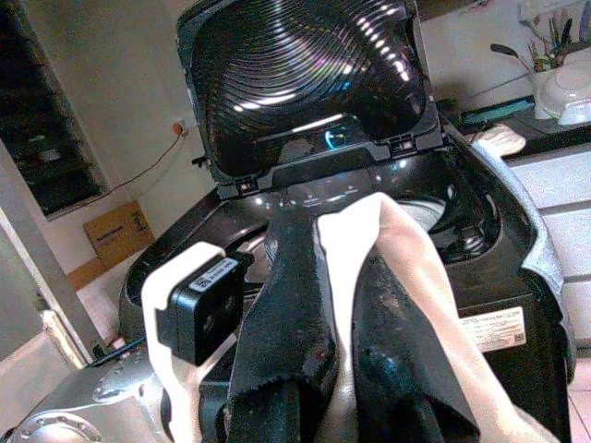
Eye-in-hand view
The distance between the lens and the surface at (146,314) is 15.9 cm.
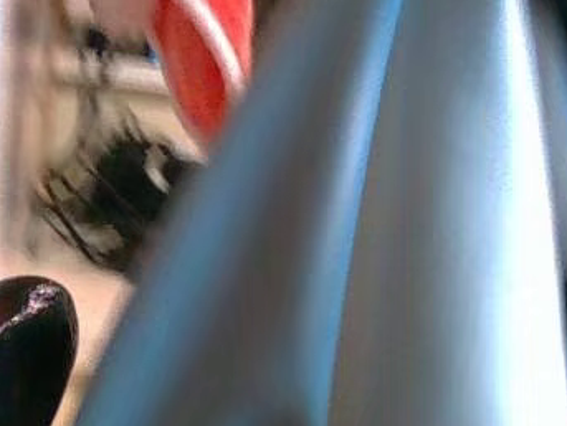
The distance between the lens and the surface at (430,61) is 7.4 cm.
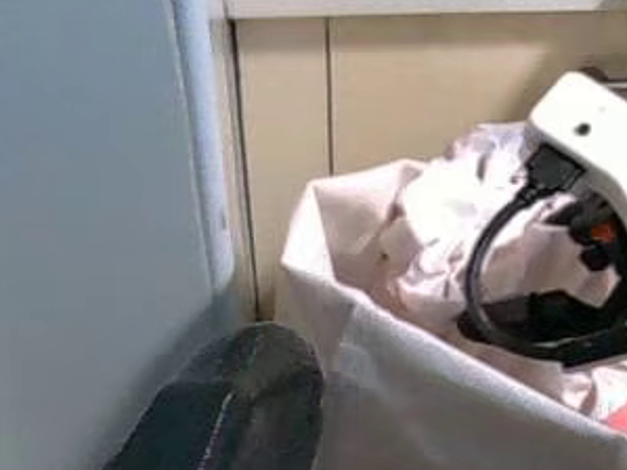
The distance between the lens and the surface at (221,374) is 8.3 cm.
